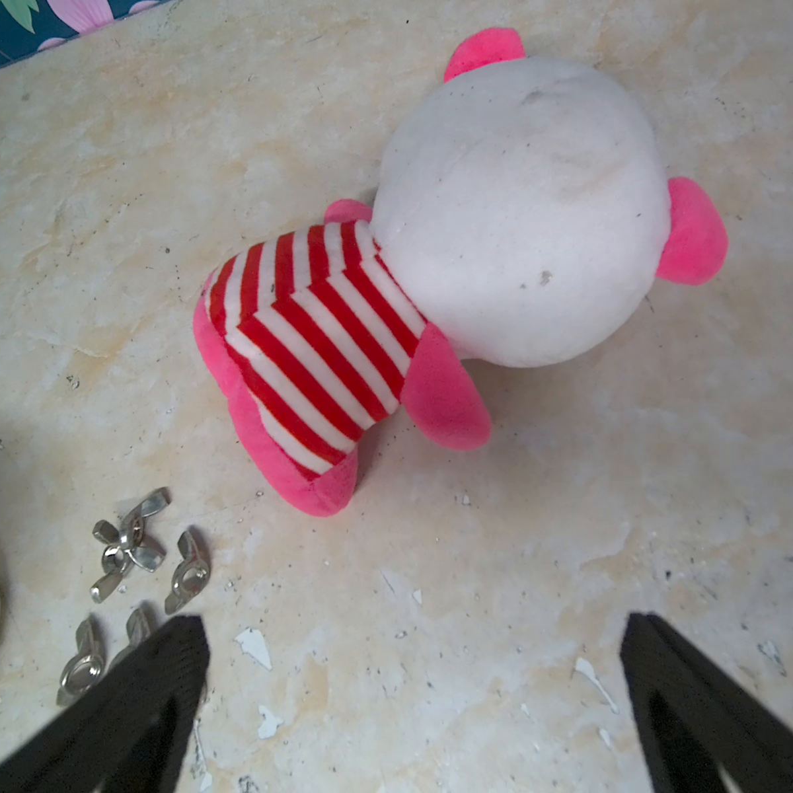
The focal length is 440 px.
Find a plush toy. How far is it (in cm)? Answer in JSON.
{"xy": [528, 224], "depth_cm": 13.9}
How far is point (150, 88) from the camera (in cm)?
30.2
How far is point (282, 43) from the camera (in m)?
0.287
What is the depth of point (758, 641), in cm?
16.5
